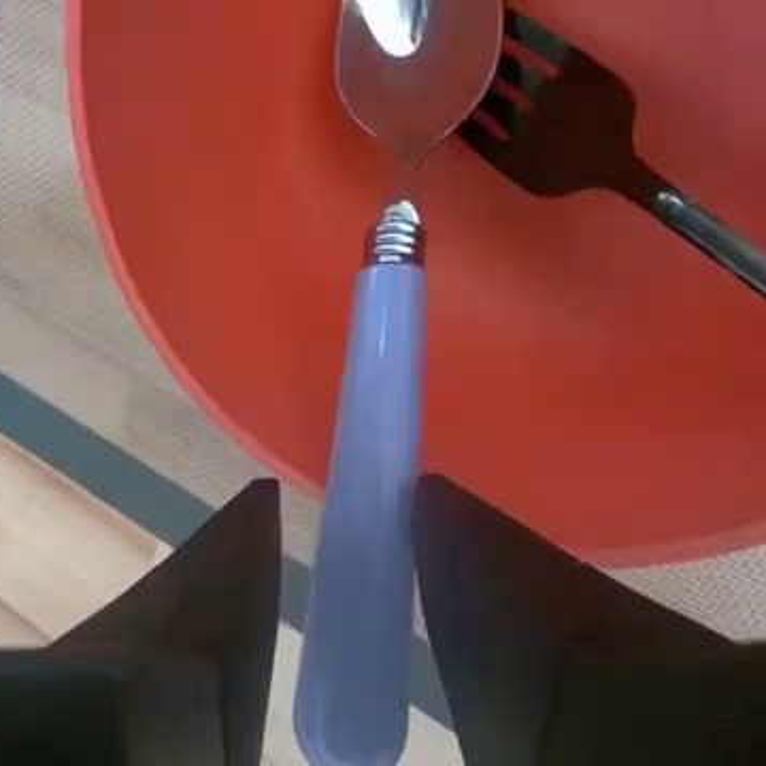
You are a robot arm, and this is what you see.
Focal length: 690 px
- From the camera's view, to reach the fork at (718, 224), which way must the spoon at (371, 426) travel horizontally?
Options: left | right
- right
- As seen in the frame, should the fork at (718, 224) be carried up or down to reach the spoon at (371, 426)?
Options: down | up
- down
